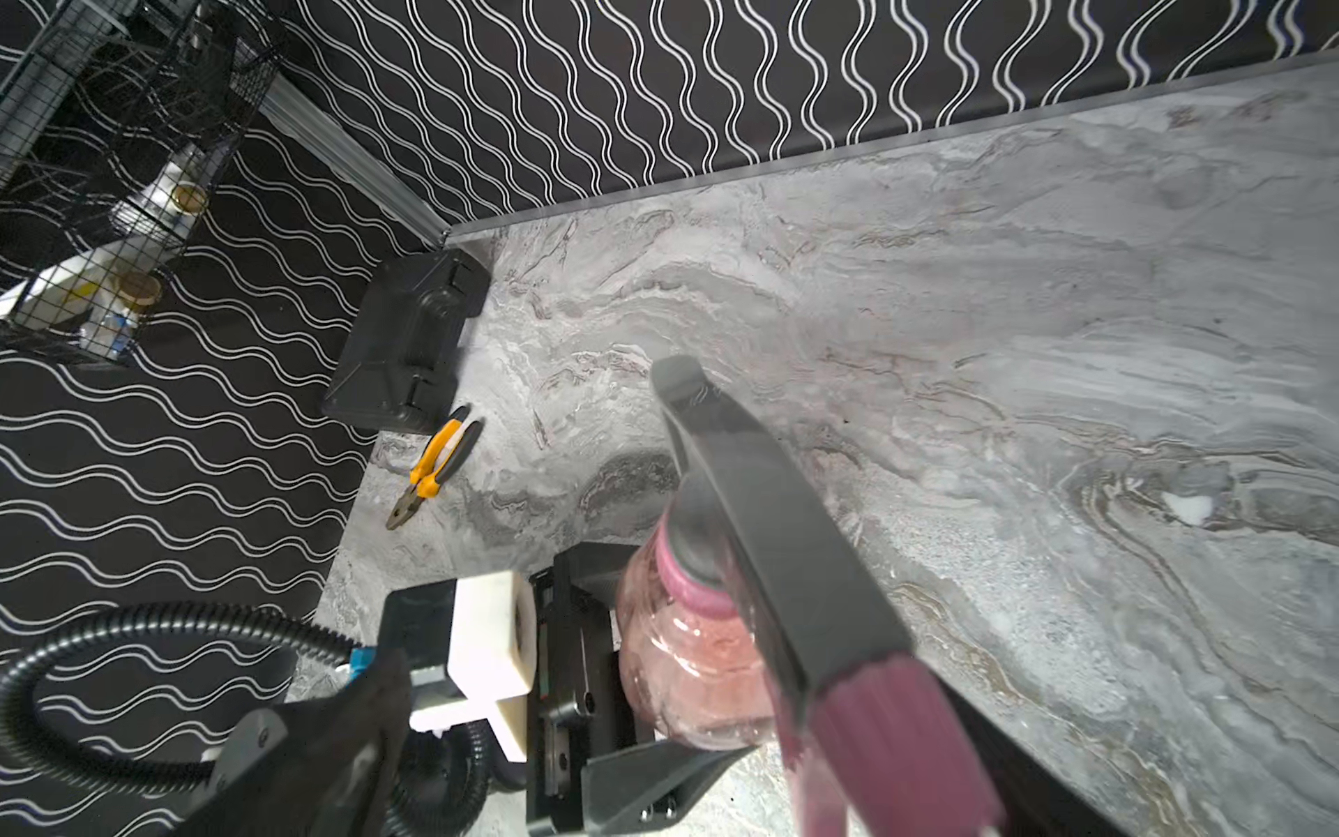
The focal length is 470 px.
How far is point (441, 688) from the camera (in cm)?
15.9
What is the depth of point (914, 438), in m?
0.369
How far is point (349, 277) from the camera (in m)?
0.697
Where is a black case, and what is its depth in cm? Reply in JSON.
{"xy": [392, 385], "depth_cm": 58.6}
